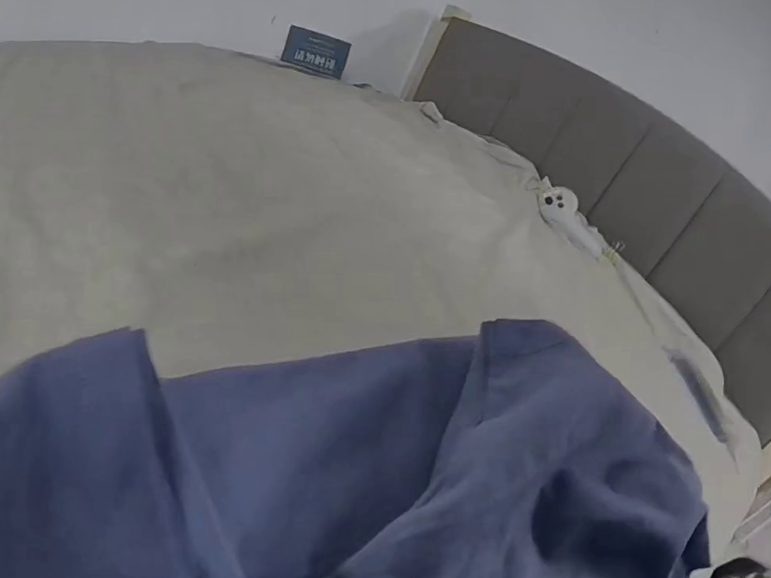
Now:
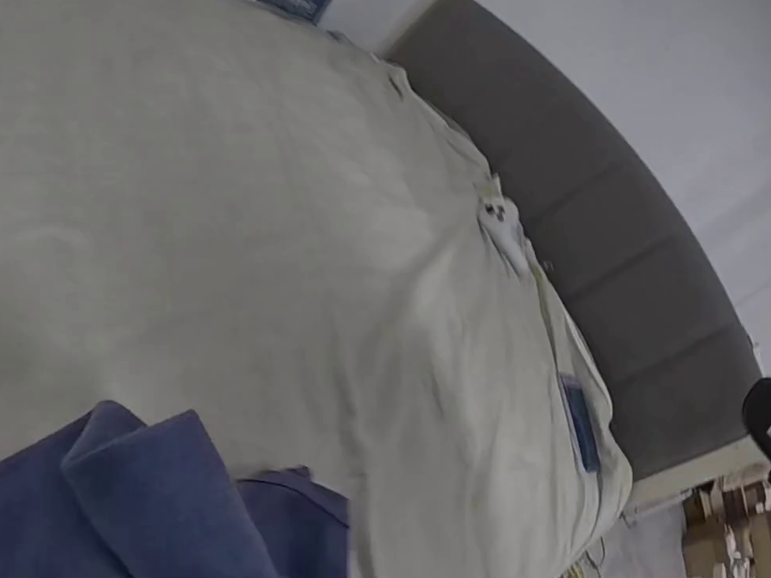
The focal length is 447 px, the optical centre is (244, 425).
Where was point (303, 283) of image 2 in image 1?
[391, 235]
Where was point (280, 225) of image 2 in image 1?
[354, 192]
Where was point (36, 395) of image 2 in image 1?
[101, 296]
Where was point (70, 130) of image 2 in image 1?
[130, 124]
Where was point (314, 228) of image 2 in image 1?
[388, 198]
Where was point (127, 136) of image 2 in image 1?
[187, 129]
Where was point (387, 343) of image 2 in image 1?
[493, 292]
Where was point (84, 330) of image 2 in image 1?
[159, 247]
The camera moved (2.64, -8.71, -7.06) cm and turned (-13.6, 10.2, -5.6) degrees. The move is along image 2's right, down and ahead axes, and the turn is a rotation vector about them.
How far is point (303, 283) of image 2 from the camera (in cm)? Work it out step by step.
In image 1: (391, 235)
Lens distortion: too large to triangulate
Depth by eye ≈ 34.7 cm
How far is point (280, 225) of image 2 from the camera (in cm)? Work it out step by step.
In image 1: (354, 192)
Lens distortion: too large to triangulate
Depth by eye ≈ 36.1 cm
